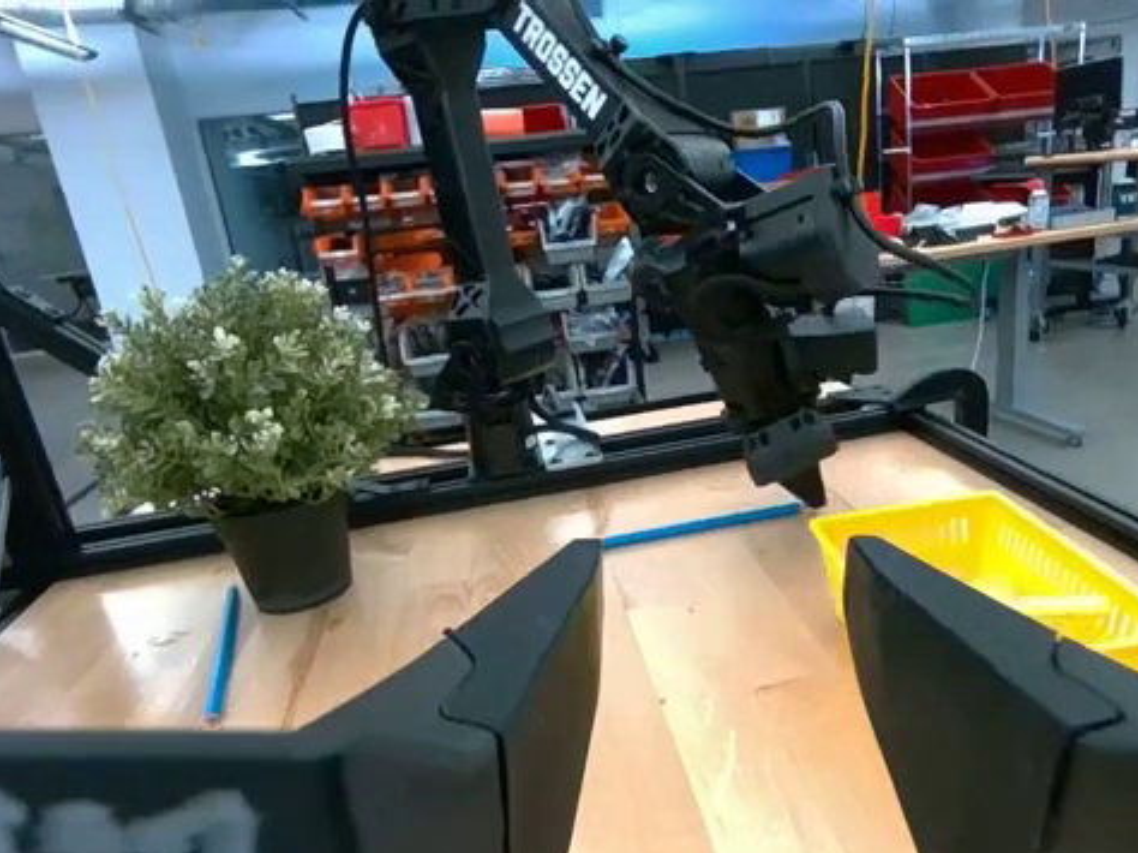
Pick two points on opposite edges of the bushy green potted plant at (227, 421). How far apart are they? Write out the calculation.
True size ≈ 15.9 cm
Opposite edges: (100, 371), (357, 473)
Size in pixels = √((357 − 100)² + (473 − 371)²) = 277 px
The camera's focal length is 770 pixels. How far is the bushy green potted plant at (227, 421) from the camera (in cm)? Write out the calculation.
Distance = focal length × true size ÷ size in pixels = 770 × 15.9 ÷ 277 = 44.2 cm
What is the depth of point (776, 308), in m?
0.508
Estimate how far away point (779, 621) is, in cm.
44.7
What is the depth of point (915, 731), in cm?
8.2
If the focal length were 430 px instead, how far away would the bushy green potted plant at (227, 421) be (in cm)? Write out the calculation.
Distance = focal length × true size ÷ size in pixels = 430 × 15.9 ÷ 277 = 24.7 cm
